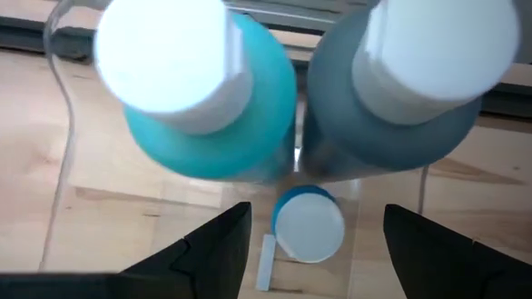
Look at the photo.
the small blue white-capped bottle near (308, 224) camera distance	11.4 centimeters
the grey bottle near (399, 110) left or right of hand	right
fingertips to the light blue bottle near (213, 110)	left: 2.6 centimeters, then up: 4.5 centimeters, then back: 3.5 centimeters
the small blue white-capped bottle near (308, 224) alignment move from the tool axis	left: 0.4 centimeters, then down: 0.6 centimeters
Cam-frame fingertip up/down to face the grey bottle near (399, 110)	up
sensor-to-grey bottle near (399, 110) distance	6.7 centimeters
